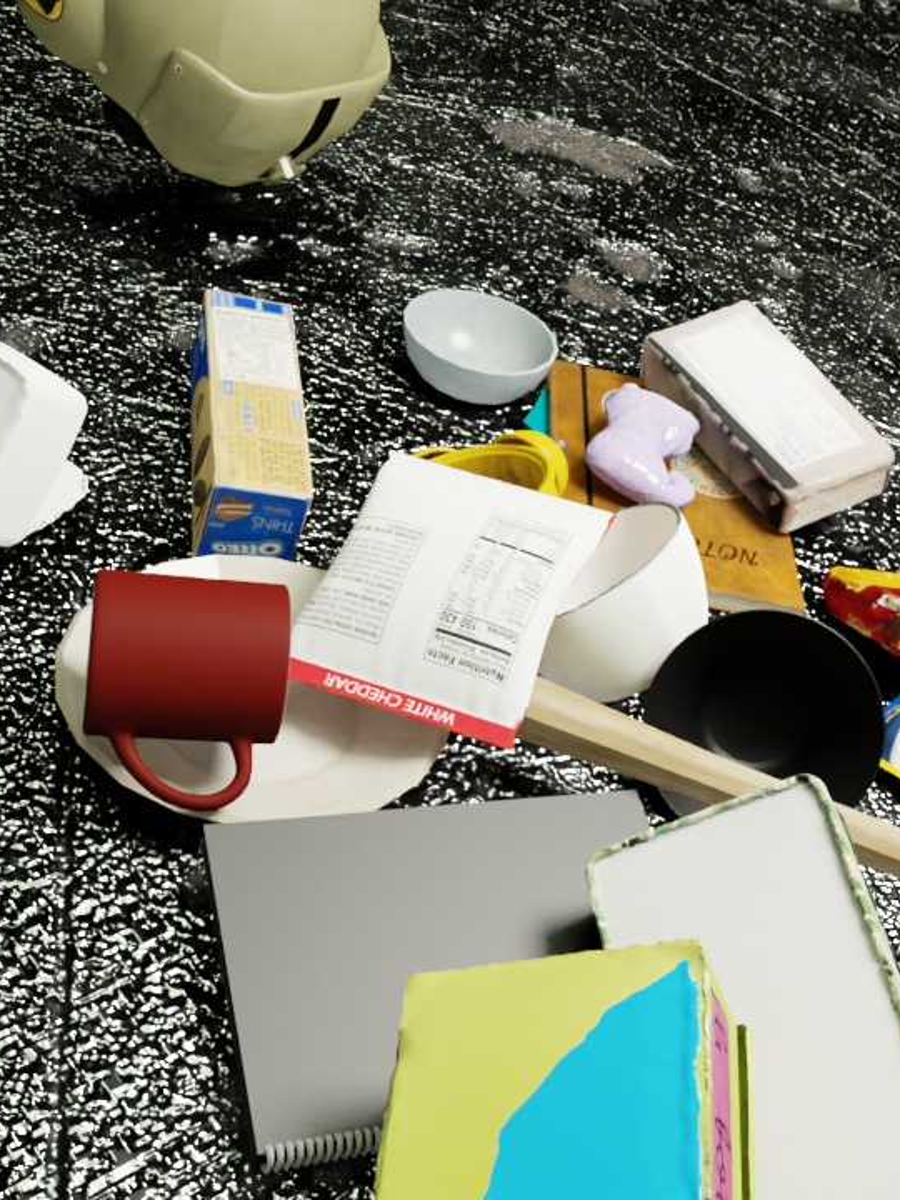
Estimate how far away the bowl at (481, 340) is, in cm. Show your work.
Opposite edges: (406, 346), (558, 348)
Real size ~ 10.4 cm
Size in pixels = sqrt((558 - 406)**2 + (348 - 346)**2) = 152 px
Focal length ~ 1530 px
Distance = focal length * real size / size in pixels = 1530 * 10.4 / 152 = 104.7 cm
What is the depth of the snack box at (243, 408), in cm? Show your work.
Opposite edges: (250, 296), (250, 554)
Real size ~ 15.1 cm
Size in pixels = 554 - 296 = 258 px
Distance = focal length * real size / size in pixels = 1530 * 15.1 / 258 = 89.5 cm
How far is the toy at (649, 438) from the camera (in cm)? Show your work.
Opposite edges: (637, 384), (637, 503)
Real size ~ 7.7 cm
Size in pixels = 503 - 384 = 119 px
Distance = focal length * real size / size in pixels = 1530 * 7.7 / 119 = 99.0 cm
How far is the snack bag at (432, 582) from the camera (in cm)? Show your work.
Opposite edges: (494, 480), (391, 712)
Real size ~ 12.6 cm
Size in pixels = sqrt((494 - 391)**2 + (712 - 480)**2) = 254 px
Distance = focal length * real size / size in pixels = 1530 * 12.6 / 254 = 75.9 cm
